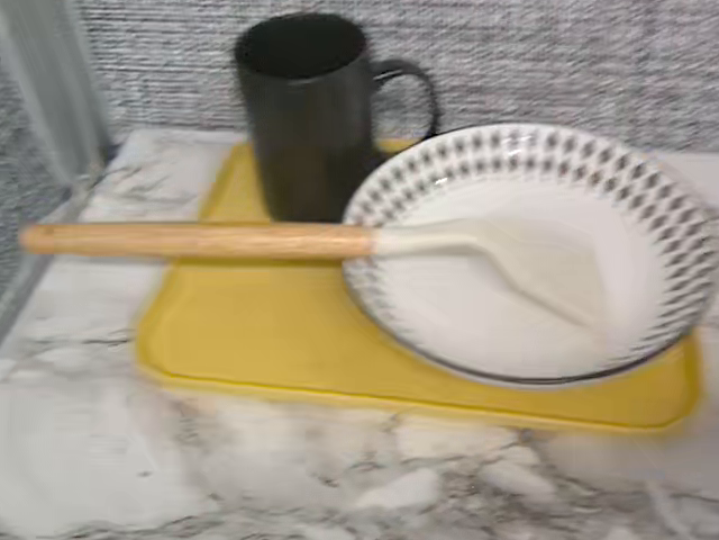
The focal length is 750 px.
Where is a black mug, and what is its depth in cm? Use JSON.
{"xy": [299, 131], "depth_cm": 42.3}
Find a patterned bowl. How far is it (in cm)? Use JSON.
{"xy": [538, 172], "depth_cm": 47.1}
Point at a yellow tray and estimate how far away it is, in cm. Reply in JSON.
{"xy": [254, 327], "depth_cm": 41.2}
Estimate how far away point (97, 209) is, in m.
0.509
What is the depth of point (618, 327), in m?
0.403
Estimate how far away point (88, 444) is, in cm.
37.2
